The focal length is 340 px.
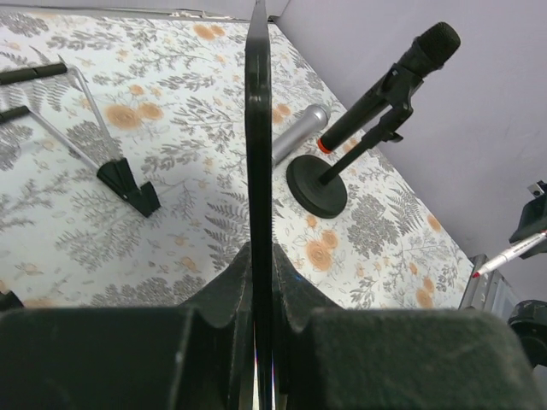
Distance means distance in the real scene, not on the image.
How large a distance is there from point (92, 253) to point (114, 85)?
23.7 cm

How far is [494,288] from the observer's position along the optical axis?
0.70 meters

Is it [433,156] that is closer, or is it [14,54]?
[14,54]

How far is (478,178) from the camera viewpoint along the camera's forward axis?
69.3 centimetres

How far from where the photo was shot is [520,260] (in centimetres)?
71.4

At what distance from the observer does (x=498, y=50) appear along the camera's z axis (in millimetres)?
600

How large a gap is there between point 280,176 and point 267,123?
17.54 inches

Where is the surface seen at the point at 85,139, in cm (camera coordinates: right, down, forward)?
(-20.3, -7.7, 37.1)

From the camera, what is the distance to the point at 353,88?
788 mm

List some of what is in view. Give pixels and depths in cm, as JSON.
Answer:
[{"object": "board", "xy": [258, 145], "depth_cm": 7.5}]

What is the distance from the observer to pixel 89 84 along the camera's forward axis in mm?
413

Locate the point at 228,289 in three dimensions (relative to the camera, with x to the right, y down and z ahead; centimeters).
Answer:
(-1.0, 2.2, 9.1)

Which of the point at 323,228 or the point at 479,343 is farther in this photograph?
the point at 323,228

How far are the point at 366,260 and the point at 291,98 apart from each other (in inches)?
13.47

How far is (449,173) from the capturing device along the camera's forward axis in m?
0.72

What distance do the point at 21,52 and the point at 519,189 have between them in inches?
33.23

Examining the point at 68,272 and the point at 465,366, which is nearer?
the point at 465,366

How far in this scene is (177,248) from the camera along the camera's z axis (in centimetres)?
36.3
